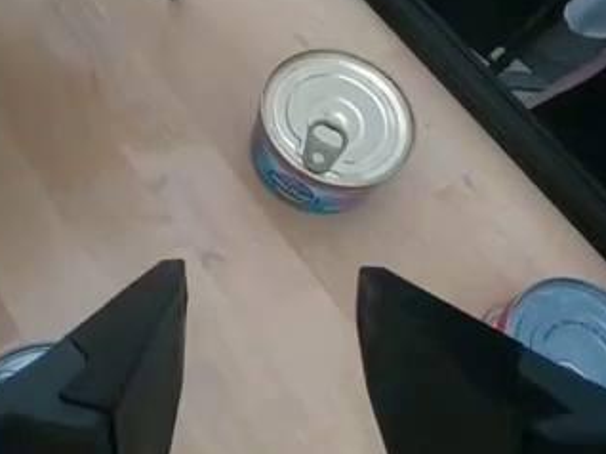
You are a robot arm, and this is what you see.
Not the length, the width: how wide is the blue-white can @ (334, 128) (cm)? Return JSON.
Answer: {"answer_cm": 8.1}
